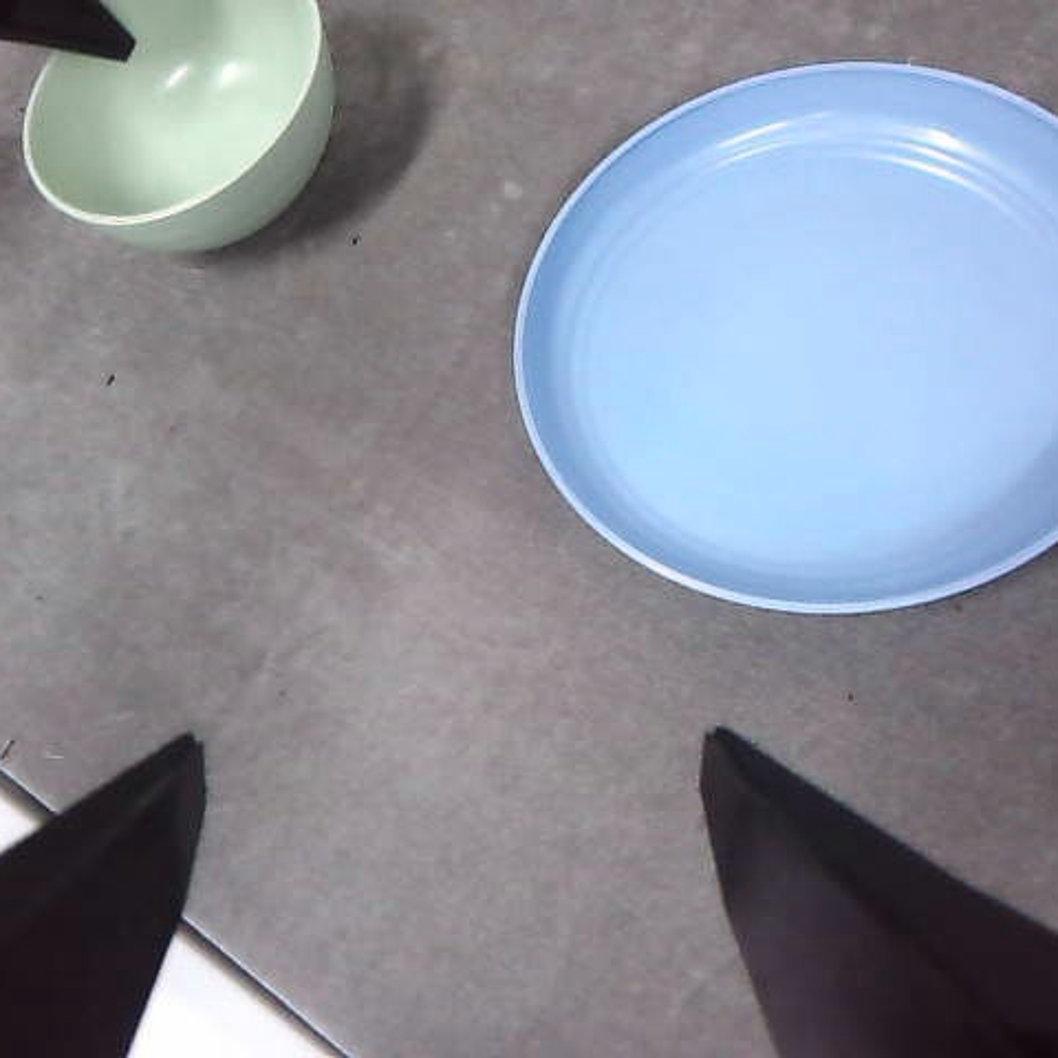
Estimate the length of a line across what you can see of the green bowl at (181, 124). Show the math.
Real size ≈ 12.5 cm
Edge pixels: (25, 126), (331, 126)
Size in the image = 331 − 25 = 306 px
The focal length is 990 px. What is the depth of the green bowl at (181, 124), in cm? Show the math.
Distance from the camera = focal length × real size / size in the image = 990 × 12.5 / 306 = 40.4 cm
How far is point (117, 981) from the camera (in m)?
0.098
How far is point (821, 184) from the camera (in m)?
0.364
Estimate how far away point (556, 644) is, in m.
0.338
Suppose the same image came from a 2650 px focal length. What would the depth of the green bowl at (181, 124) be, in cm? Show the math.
Distance from the camera = focal length × real size / size in the image = 2650 × 12.5 / 306 = 108.3 cm
